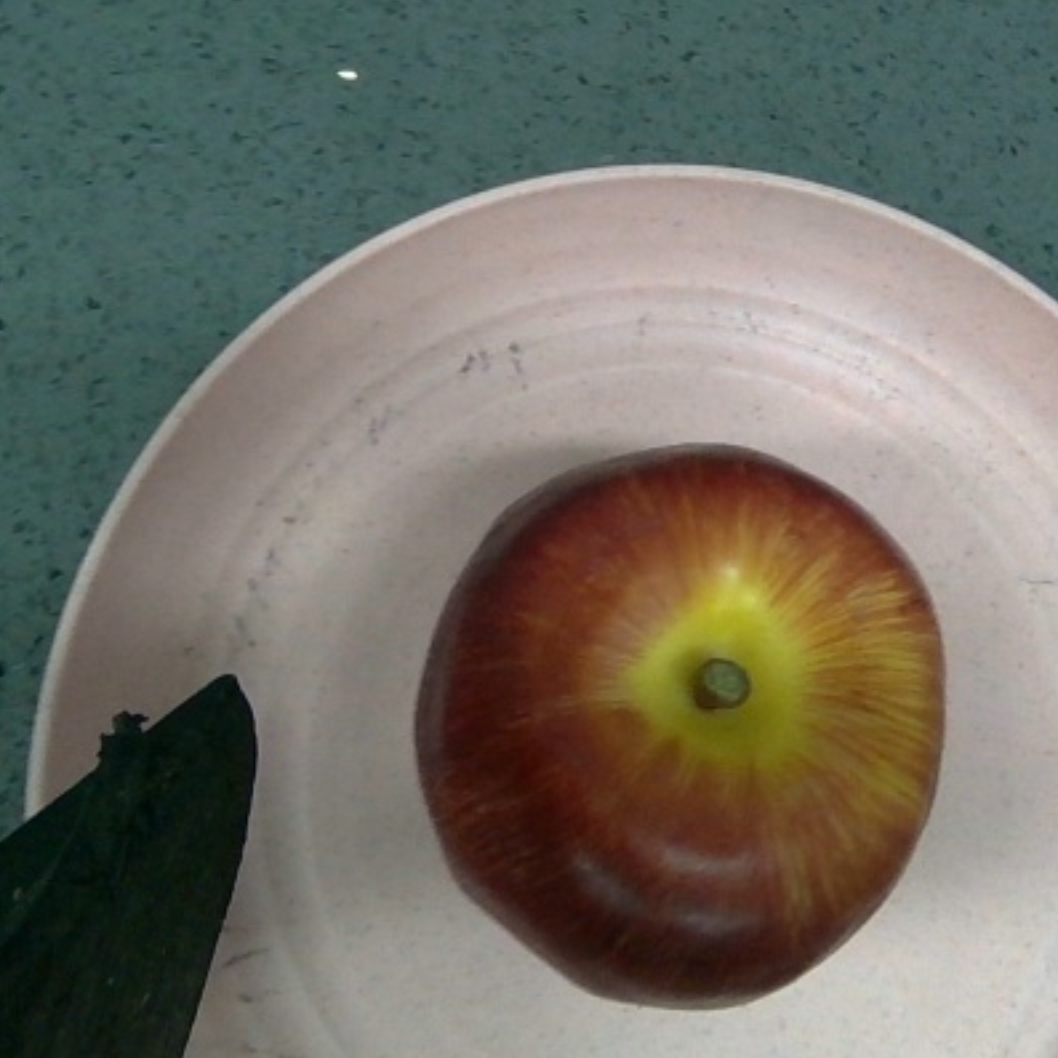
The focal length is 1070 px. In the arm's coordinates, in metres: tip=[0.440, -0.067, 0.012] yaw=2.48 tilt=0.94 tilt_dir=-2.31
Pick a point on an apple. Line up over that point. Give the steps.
Apple: pixel (680, 699)
Where the gripper would land: (638, 773)
Gap right in the image ≈ 0.005 m
Gap up in the image ≈ 0.009 m
Image right, in the arm's axes = (cos(yaw), sin(yaw)) = (cos(2.48), sin(2.48)) = (-0.789, 0.614)
Image up, in the arm's axes = (-sin(yaw), cos(yaw)) = (-0.614, -0.789)
Move = gap right × image right + gap up × image up = 0.005 × (-0.789, 0.614) + 0.009 × (-0.614, -0.789) = (-0.009, -0.004) m
Target = tip + move = (0.440, -0.067) + (-0.009, -0.004) = (0.431, -0.071) m
Distance to move = √((-0.009)² + (-0.004)²) = 0.010 m
Already lined up (within 0.02 m)? 0.010 < 0.02, so yes
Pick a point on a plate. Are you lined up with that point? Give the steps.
Plate: pixel (544, 326)
Where the gripper would land: (638, 773)
Gap right in the image ≈ -0.010 m
Gap up in the image ≈ 0.095 m
Image right, in the arm's axes = (cos(yaw), sin(yaw)) = (cos(2.48), sin(2.48)) = (-0.789, 0.614)
Image up, in the arm's axes = (-sin(yaw), cos(yaw)) = (-0.614, -0.789)
Move = gap right × image right + gap up × image up = -0.010 × (-0.789, 0.614) + 0.095 × (-0.614, -0.789) = (-0.050, -0.081) m
Target = tip + move = (0.440, -0.067) + (-0.050, -0.081) = (0.390, -0.148) m
Distance to move = √((-0.050)² + (-0.081)²) = 0.095 m
Lined up (within 0.02 m)? 0.095 ≥ 0.02, so no
